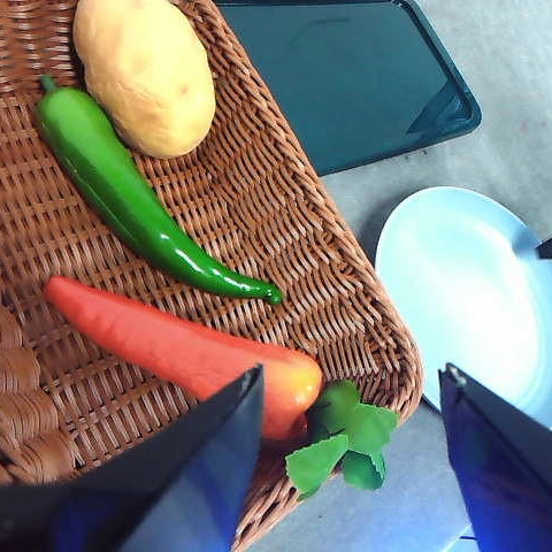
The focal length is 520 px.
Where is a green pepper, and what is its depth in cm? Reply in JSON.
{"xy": [77, 131], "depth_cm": 27.3}
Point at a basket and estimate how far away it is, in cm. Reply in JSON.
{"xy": [62, 407], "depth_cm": 24.5}
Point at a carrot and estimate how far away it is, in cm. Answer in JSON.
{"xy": [188, 353], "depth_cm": 24.0}
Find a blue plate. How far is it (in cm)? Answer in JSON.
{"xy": [487, 307], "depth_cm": 41.9}
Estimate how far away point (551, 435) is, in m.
0.083
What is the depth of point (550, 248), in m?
0.432
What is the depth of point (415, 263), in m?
0.399
